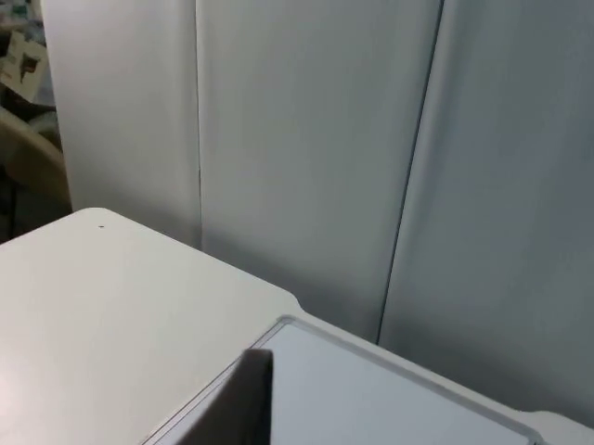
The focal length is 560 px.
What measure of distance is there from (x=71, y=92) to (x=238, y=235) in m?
0.45

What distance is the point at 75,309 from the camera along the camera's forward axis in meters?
0.86

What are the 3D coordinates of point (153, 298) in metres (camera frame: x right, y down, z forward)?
(-0.225, 0.095, 0.896)

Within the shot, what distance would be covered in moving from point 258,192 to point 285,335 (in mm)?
256

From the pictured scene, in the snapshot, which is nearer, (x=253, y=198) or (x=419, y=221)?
(x=419, y=221)

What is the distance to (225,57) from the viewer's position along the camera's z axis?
34.49 inches

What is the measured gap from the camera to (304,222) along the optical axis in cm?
92.2

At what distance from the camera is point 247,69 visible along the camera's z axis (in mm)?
860

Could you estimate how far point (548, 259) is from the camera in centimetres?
70.8

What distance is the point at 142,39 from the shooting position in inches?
37.75

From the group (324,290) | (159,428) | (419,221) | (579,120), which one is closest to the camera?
(579,120)

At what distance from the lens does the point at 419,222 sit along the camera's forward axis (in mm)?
794

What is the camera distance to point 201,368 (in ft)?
2.53

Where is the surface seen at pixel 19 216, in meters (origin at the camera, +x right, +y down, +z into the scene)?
(-1.090, -0.089, 2.253)

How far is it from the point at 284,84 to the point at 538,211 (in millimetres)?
393

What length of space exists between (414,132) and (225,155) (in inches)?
13.80

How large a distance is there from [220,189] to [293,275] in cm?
20.2

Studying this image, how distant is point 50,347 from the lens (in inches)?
31.16

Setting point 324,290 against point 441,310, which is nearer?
point 441,310

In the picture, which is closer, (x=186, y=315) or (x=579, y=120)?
(x=579, y=120)

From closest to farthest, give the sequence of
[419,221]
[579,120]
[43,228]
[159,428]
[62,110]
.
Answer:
[579,120], [159,428], [419,221], [43,228], [62,110]

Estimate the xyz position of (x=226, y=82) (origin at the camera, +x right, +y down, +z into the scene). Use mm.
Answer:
(-109, -248, 893)

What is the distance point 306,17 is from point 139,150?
18.51 inches
